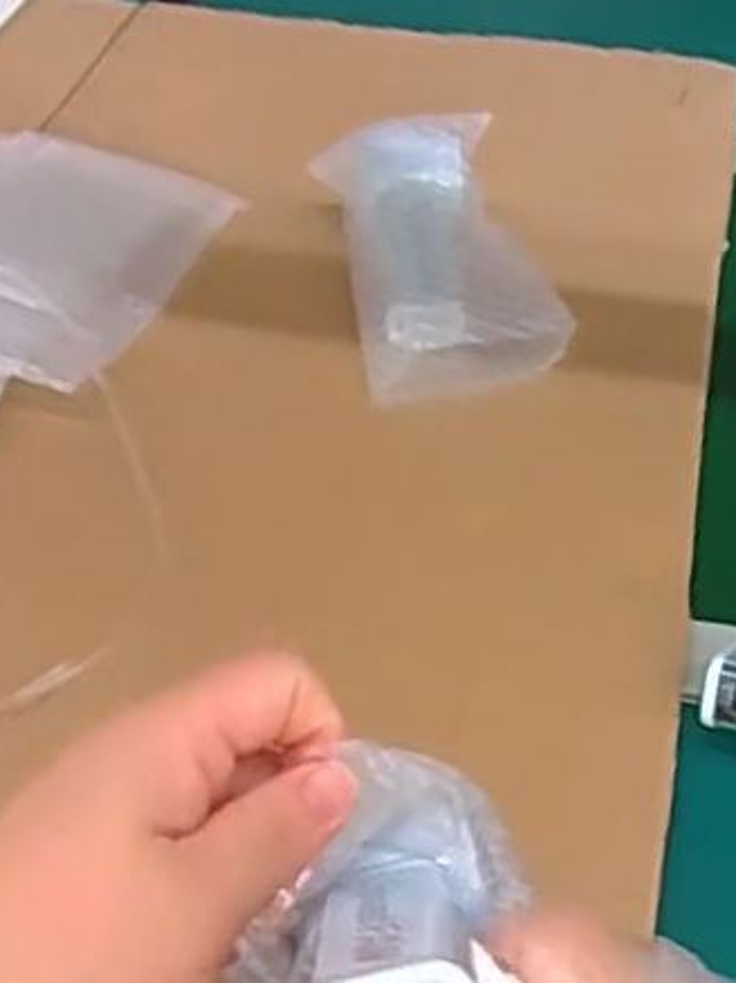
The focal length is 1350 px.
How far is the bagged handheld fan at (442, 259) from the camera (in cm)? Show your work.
Endpoints: (405, 116), (482, 392)
Real size: about 15.8 cm
Size in the image = sqrt((482 - 405)^2 + (392 - 116)^2) = 287 px
Distance from the camera = focal length * real size / size in the image = 1350 * 15.8 / 287 = 74.3 cm
